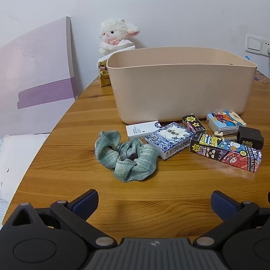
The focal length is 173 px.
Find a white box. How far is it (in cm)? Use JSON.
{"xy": [142, 130], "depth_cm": 29.5}
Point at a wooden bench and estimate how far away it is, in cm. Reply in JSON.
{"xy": [201, 188], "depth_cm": 21.8}
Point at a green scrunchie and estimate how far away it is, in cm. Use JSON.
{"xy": [125, 158], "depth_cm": 24.1}
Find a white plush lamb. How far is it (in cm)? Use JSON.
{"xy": [117, 34], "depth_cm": 52.3}
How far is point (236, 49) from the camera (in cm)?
63.4
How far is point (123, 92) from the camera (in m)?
0.272
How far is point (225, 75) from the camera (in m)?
0.261
